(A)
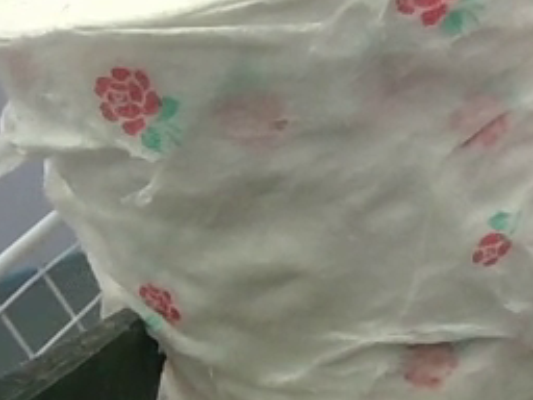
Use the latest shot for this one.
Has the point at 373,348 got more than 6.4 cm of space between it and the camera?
yep
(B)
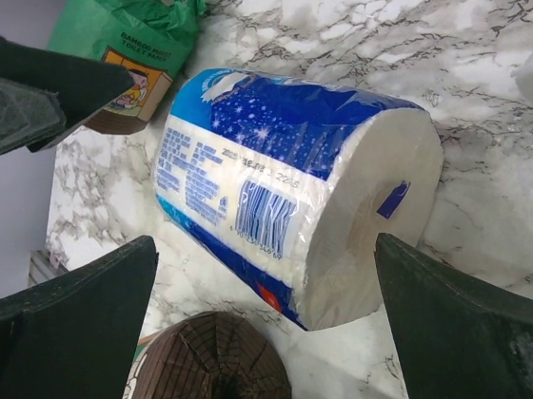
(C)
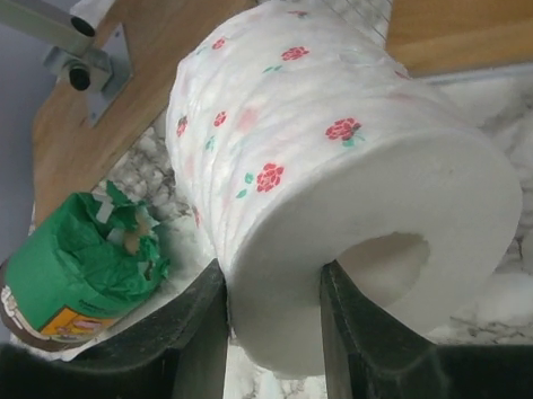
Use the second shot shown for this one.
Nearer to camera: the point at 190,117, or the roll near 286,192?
roll near 286,192
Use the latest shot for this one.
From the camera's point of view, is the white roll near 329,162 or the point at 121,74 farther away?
point at 121,74
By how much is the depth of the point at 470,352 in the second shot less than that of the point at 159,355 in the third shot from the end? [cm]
7.6
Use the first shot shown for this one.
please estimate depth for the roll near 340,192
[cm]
10.1
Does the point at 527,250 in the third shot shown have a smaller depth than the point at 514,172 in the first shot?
nope
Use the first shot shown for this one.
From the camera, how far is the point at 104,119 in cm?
10.3
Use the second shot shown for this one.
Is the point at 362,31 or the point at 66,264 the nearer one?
point at 362,31
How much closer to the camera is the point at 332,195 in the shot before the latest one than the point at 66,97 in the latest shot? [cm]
52.8
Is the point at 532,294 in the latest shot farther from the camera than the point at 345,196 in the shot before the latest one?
yep
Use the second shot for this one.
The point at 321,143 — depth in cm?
12.8
